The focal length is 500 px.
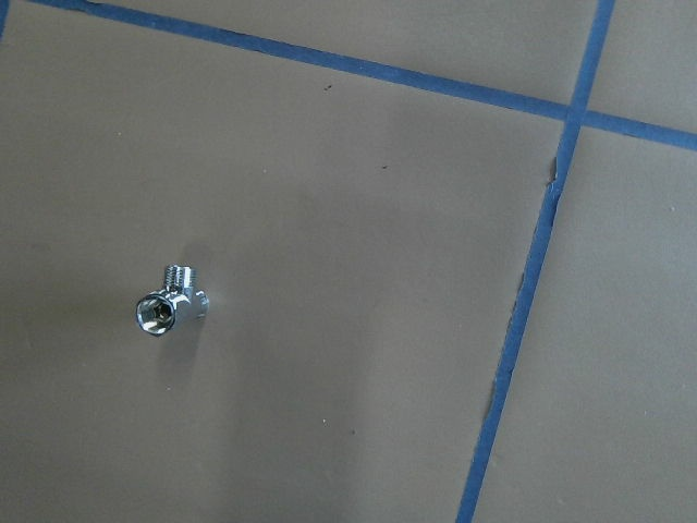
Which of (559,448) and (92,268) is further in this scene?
(92,268)

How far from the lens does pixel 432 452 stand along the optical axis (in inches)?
13.19

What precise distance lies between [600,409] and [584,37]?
0.781ft

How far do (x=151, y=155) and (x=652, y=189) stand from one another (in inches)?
13.00

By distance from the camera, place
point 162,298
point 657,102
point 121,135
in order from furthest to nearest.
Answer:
point 121,135 > point 657,102 > point 162,298

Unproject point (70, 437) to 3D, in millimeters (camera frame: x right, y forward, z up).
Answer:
(-199, 357, -126)

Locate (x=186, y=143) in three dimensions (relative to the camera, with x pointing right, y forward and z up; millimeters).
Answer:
(-111, 344, 80)

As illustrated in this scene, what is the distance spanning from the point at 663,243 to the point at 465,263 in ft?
0.408

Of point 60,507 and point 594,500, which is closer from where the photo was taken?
point 594,500

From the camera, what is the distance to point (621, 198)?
0.320 m

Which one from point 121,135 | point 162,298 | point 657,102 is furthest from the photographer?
point 121,135

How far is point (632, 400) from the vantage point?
0.323m

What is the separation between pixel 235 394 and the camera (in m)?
0.346

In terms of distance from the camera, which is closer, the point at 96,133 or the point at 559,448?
the point at 559,448

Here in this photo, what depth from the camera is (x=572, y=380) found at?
32.6cm

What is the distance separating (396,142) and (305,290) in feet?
0.380

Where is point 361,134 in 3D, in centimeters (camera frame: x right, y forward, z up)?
(0.7, 33.3, 8.3)

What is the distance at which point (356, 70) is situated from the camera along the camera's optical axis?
333 mm

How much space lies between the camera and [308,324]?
1.115 ft

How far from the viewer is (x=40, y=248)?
1.166 ft

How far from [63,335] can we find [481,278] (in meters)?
0.293

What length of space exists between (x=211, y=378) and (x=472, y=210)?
8.24 inches

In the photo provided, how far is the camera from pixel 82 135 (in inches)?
13.80
